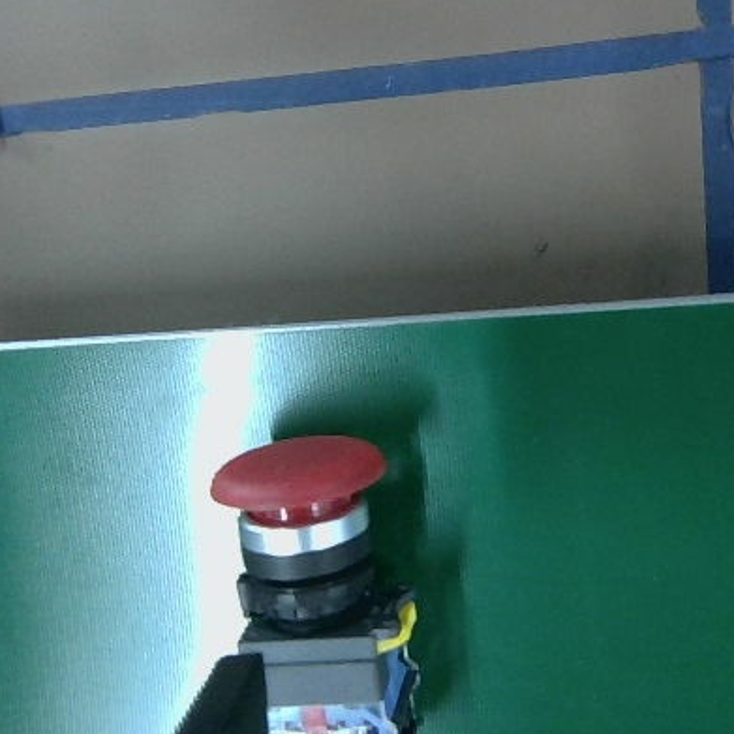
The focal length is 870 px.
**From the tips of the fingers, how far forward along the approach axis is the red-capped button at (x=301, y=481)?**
It's 3.5cm.

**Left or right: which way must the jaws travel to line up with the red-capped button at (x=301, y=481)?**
Left, as far as I can tell.

